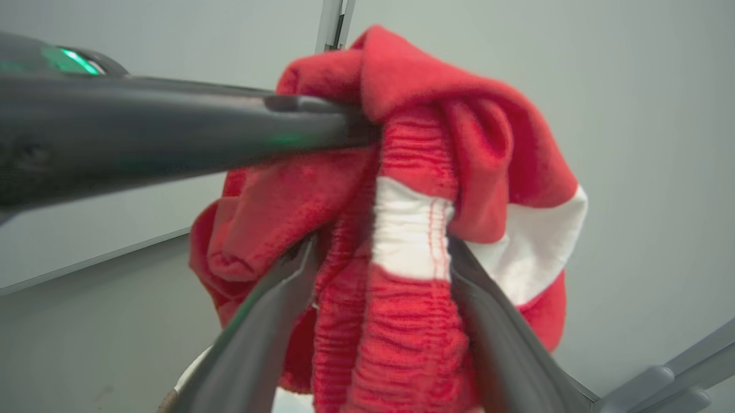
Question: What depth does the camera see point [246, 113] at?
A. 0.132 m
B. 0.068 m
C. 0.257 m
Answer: B

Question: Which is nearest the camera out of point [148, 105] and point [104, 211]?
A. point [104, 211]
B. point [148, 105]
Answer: B

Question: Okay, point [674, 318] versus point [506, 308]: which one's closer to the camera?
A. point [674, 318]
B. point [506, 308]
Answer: B

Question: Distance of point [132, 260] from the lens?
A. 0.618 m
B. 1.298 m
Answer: A

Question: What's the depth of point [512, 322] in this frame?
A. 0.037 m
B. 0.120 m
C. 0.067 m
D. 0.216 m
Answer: C

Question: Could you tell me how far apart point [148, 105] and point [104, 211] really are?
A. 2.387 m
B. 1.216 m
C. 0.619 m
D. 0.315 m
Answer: C

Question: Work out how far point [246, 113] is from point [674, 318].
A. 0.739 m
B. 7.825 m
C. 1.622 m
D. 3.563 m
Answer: A

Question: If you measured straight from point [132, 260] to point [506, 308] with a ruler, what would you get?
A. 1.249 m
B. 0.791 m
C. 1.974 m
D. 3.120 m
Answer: B

